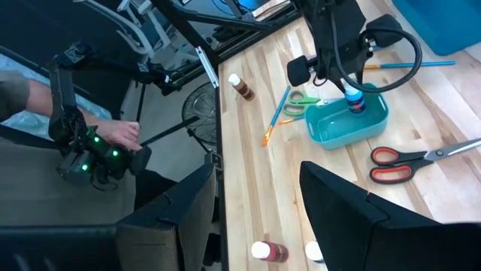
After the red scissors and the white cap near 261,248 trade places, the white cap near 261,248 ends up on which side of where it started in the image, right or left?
Right
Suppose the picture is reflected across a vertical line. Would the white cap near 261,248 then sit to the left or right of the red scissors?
Right
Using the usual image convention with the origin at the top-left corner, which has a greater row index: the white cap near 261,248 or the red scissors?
The white cap
